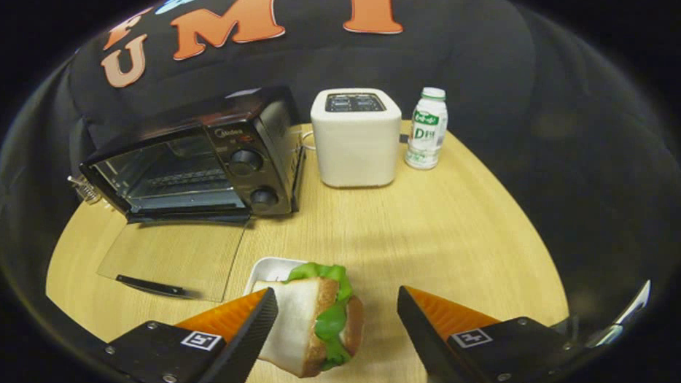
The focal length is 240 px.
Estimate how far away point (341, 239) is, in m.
0.31
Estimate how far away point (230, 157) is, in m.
0.23
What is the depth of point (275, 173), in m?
0.26
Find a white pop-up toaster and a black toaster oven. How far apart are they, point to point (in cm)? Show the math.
White pop-up toaster: pixel (356, 112), depth ≈ 28.2 cm
Black toaster oven: pixel (200, 163), depth ≈ 42.4 cm
Offset in the image plane ≈ 30.5 cm
Depth offset = 42.4 - 28.2 = 14.2 cm
Total distance = sqrt(offset in the image plane^2 + depth offset^2) = sqrt(30.5^2 + 14.2^2) = 33.6 cm
